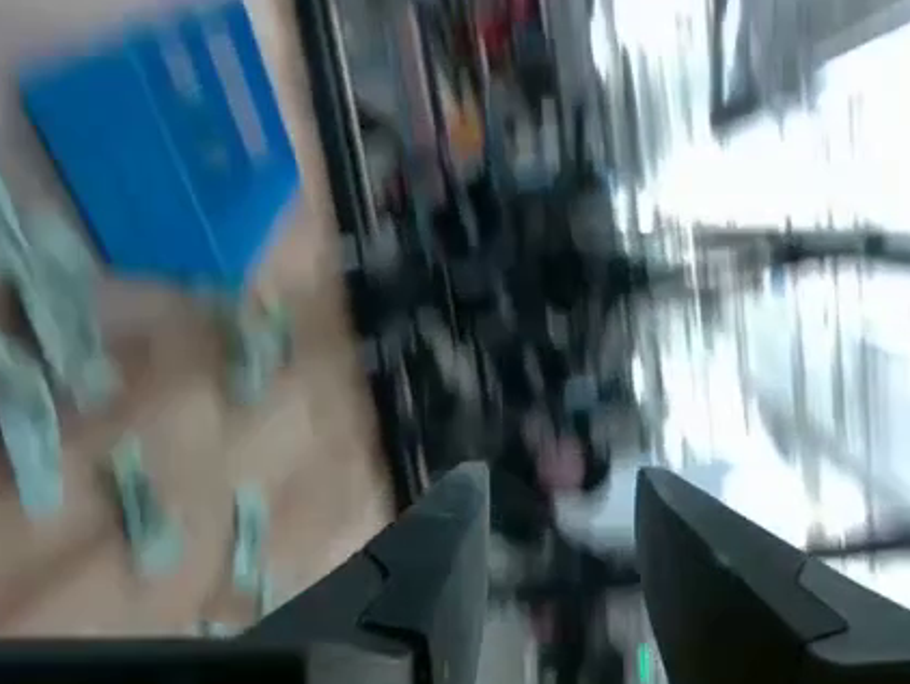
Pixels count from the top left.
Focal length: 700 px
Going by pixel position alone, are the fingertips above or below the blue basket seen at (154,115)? Below.
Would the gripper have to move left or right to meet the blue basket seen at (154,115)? Left.
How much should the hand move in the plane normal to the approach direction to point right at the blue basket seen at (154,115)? 14.9cm left; 6.1cm up.
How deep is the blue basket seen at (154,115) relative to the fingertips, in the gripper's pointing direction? 19.4cm.
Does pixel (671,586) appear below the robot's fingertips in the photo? Yes.
